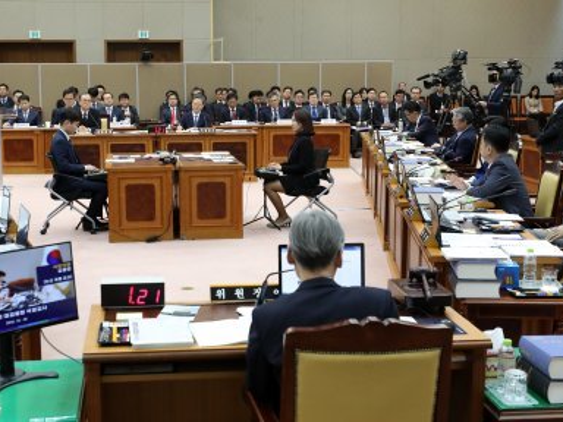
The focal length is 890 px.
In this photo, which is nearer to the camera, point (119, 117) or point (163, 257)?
point (163, 257)

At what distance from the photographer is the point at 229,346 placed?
9.00ft

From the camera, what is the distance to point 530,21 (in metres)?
18.0

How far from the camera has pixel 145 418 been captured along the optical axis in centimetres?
313

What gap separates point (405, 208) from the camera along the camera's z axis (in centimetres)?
574

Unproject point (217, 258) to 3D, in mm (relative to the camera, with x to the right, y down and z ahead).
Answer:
(-505, 377, 7061)

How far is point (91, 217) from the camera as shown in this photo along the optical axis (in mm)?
8159

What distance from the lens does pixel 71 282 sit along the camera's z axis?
114 inches

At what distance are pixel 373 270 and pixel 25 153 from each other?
7.31 meters

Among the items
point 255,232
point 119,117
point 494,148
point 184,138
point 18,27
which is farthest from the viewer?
point 18,27

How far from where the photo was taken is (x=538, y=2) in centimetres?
1796

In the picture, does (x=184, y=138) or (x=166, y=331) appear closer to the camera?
(x=166, y=331)

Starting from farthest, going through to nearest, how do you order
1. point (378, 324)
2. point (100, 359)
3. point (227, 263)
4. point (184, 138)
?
1. point (184, 138)
2. point (227, 263)
3. point (100, 359)
4. point (378, 324)

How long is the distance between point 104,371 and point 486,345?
1165 mm

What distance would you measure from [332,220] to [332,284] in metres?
0.18

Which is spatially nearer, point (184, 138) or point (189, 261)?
point (189, 261)

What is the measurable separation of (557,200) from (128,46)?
12127 millimetres

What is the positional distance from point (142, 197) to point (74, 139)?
3871 millimetres

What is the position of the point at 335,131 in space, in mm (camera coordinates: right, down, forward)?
(761, -1141, 12818)

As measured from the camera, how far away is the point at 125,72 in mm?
14849

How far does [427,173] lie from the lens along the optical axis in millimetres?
6800

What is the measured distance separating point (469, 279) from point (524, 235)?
1.03m

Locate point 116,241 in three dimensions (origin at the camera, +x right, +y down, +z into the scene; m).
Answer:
(-1.42, 0.26, 7.65)
